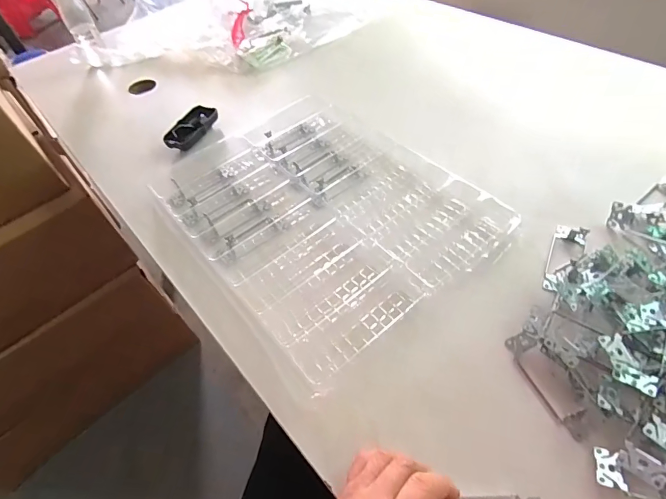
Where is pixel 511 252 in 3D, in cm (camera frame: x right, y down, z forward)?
(22.0, 0.4, 47.0)

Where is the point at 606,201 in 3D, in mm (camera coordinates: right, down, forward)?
(373, -66, 518)

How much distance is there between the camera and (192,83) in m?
0.780

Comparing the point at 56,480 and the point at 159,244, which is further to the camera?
the point at 56,480

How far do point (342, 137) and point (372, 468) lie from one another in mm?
488

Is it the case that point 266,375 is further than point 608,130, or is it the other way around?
point 608,130

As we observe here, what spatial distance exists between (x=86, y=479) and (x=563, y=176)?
55.20 inches

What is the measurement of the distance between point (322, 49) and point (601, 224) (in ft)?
2.155

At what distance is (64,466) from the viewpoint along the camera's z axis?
107.3 centimetres

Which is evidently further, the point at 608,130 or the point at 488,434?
the point at 608,130

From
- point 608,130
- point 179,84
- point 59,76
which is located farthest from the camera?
point 59,76

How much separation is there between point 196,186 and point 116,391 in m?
0.833

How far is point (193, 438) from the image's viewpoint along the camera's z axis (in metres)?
1.182

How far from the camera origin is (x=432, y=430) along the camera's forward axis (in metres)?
0.366

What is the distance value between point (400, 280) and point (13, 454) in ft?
3.888

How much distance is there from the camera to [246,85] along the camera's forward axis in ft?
2.550

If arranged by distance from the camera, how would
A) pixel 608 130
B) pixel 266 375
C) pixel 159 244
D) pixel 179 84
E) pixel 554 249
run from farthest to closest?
pixel 179 84 → pixel 608 130 → pixel 159 244 → pixel 554 249 → pixel 266 375

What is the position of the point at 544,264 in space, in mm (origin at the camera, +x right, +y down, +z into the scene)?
(256, 18, 459)

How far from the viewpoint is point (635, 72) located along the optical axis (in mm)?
637

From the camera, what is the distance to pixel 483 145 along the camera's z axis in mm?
607

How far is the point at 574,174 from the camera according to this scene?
22.01 inches

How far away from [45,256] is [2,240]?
0.073 meters

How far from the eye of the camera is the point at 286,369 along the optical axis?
40.6 cm
